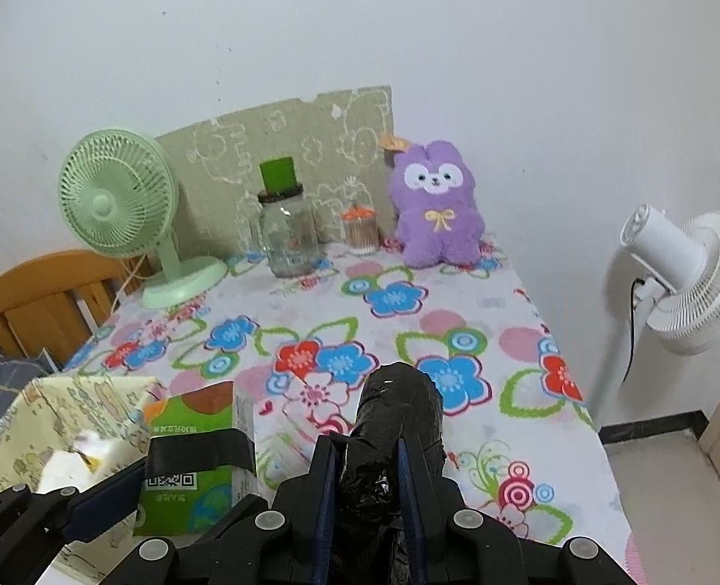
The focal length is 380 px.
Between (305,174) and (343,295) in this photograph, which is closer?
(343,295)

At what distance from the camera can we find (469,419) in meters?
0.302

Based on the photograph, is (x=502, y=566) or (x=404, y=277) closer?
(x=502, y=566)

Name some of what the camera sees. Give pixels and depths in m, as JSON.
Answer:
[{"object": "white floor fan", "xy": [683, 281], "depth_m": 0.485}, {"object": "purple plush bunny", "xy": [434, 208], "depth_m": 0.553}]

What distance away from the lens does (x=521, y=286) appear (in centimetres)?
49.2

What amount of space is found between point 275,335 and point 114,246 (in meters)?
0.320

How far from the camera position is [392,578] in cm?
9.4

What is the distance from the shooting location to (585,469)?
9.16 inches

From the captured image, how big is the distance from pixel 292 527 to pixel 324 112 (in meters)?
0.661

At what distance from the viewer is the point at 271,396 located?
0.362m

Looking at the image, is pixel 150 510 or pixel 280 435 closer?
pixel 150 510

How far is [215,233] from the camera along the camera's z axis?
2.408 feet

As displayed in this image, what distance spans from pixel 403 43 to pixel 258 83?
259 mm

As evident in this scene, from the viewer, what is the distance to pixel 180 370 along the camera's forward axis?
426 millimetres

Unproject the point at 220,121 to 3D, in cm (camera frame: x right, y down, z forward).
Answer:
(-25.6, -32.7, 62.6)

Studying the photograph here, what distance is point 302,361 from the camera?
40.8 centimetres

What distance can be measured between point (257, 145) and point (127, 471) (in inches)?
25.02

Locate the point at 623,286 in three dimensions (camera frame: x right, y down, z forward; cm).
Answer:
(59.4, -3.8, 70.9)
